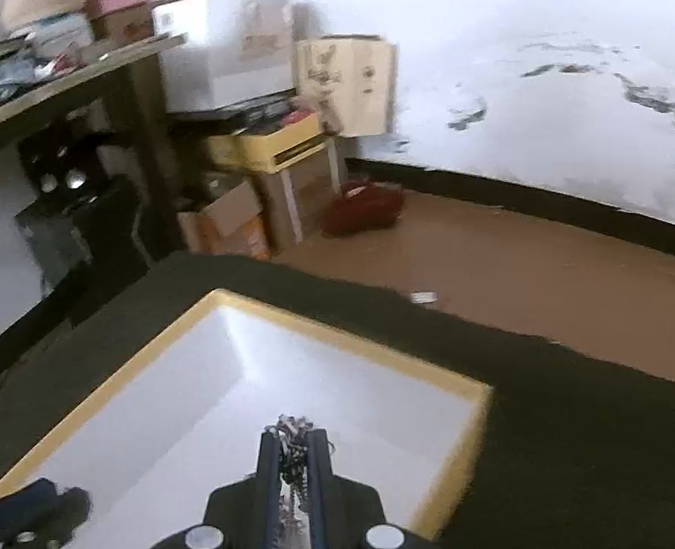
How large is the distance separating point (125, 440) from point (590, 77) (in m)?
1.47

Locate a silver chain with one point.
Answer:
(291, 434)

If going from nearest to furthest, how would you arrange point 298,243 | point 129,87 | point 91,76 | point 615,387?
1. point 615,387
2. point 91,76
3. point 129,87
4. point 298,243

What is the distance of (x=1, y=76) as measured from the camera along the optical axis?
0.82 metres

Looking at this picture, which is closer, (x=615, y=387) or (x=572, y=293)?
(x=615, y=387)

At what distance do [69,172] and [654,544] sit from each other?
1254 mm

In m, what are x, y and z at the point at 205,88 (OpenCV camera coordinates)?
(-0.364, -0.544, 1.232)

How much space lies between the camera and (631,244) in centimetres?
136.0

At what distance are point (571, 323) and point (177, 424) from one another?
1.05 meters

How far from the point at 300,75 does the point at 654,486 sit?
63.86 inches

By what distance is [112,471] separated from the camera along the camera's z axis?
1.088 ft

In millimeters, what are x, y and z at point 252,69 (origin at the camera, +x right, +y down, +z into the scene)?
(-250, -652, 1356)

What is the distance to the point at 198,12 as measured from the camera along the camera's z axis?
1115 millimetres

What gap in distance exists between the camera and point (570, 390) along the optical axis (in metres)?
0.39

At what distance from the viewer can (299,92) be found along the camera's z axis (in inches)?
64.15

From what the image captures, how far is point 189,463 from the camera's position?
0.37 meters

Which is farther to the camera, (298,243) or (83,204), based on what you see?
(298,243)

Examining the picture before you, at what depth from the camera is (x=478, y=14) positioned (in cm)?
126.4
